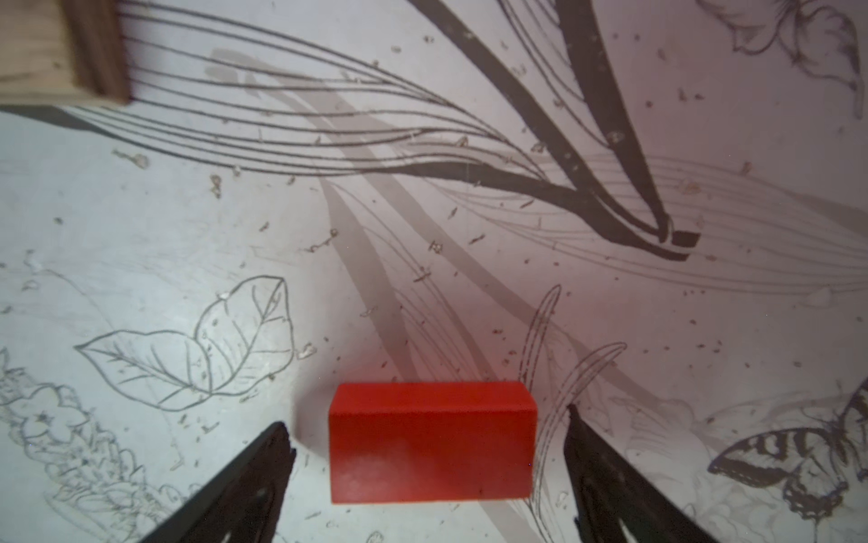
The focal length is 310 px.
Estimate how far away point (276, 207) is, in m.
0.090
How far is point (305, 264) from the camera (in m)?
0.093
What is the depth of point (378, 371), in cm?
10.0
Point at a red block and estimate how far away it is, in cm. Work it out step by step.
Pixel: (423, 442)
Opposite edges: (329, 443), (534, 440)
Span in the image = sqrt((534 - 329)^2 + (443 - 440)^2) = 205 px
Actual span: about 6.0 cm
Distance from the camera = focal length * actual span / span in the image = 310 * 6.0 / 205 = 9.1 cm
